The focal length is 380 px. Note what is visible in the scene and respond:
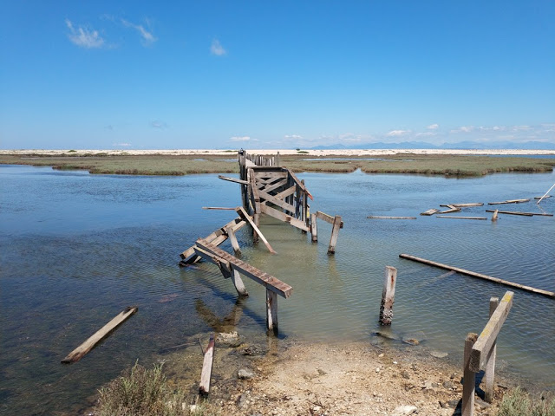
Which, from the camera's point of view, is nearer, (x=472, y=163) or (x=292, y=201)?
(x=292, y=201)

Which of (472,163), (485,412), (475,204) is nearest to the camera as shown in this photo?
(485,412)

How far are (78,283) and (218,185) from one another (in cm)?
2760

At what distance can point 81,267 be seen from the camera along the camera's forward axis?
1246 cm

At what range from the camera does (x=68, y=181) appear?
4041 centimetres

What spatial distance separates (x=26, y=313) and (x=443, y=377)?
8.99 meters

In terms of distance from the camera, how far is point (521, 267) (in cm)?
1220

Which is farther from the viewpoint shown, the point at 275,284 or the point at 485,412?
the point at 275,284

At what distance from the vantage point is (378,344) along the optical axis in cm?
726

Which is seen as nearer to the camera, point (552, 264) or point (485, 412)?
point (485, 412)

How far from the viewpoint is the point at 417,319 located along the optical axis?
27.5 feet

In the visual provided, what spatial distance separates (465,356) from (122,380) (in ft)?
15.0

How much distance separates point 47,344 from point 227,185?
3247cm

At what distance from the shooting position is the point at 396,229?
18.3 m

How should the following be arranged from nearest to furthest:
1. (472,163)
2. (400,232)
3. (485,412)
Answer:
(485,412), (400,232), (472,163)

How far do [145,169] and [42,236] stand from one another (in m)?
36.1

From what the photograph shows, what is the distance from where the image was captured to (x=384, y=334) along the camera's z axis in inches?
301

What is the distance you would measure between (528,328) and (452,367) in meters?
2.76

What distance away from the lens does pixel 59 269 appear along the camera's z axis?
12266 millimetres

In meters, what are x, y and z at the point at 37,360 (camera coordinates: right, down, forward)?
(-4.31, 2.75, 6.84)

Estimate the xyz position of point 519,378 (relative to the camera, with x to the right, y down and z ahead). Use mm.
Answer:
(3911, 2759, 6160)

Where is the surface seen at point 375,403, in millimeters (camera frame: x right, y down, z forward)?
(1399, 2805, 5457)

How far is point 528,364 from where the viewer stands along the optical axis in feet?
21.6
